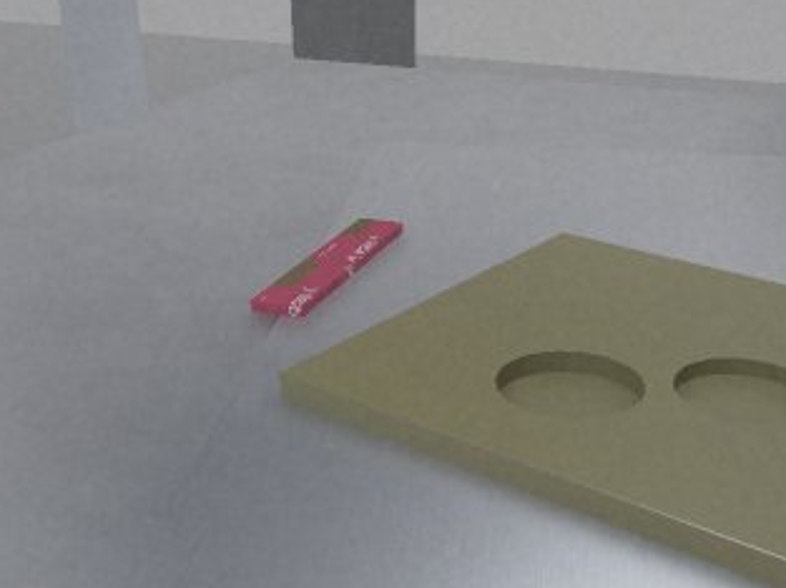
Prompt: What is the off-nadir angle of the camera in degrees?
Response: 68

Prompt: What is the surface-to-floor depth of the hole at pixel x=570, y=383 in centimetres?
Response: 0.9

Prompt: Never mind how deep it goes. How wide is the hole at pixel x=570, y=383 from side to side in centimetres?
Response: 5.4

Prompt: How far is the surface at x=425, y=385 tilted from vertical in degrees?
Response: 90

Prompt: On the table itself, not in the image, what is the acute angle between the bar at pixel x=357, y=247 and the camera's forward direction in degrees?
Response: 22

